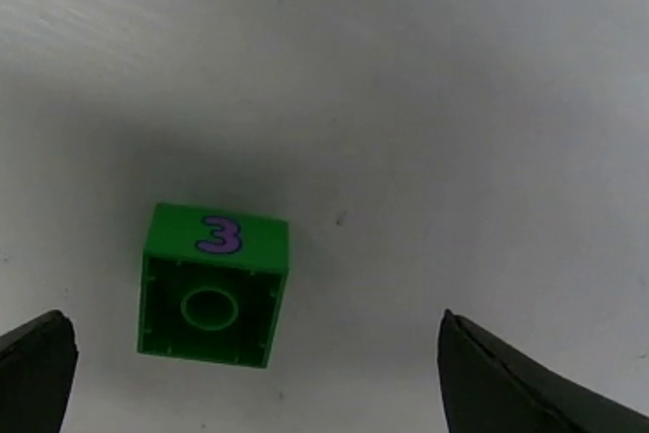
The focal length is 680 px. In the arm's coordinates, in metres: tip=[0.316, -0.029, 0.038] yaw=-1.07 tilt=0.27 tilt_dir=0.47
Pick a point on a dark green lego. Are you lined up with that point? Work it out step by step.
Dark green lego: at (216, 265)
Where the gripper would land: (256, 303)
Offset right in the picture: about -0.009 m
Offset up in the picture: about 0.013 m
Picture right, in the arm's axes = (cos(yaw), sin(yaw)) = (cos(-1.07), sin(-1.07)) = (0.480, -0.877)
Picture up, in the arm's axes = (-sin(yaw), cos(yaw)) = (0.877, 0.480)
Move = offset right * picture right + offset up * picture up = -0.009 * (0.480, -0.877) + 0.013 * (0.877, 0.480) = (0.007, 0.014) m
Goal = tip + move = (0.316, -0.029) + (0.007, 0.014) = (0.323, -0.015) m
Distance to move = sqrt(0.007^2 + 0.014^2) = 0.016 m
Lined up (within 0.02 m)? 0.016 < 0.02, so yes
